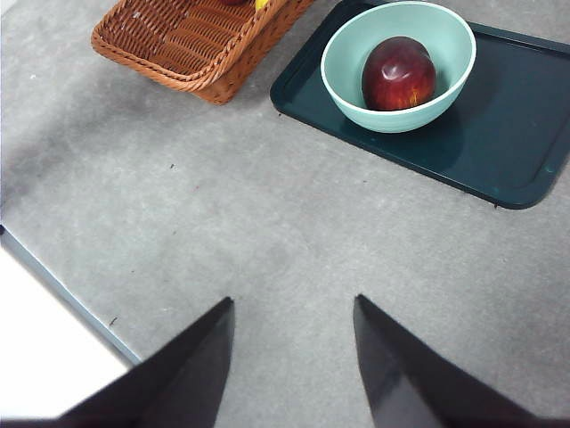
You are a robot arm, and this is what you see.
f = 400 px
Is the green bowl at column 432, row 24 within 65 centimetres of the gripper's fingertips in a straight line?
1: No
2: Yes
2
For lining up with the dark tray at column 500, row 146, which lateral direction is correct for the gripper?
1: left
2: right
2
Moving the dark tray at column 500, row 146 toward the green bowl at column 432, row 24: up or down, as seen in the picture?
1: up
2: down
1
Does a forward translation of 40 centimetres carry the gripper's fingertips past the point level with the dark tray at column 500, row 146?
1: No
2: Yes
2
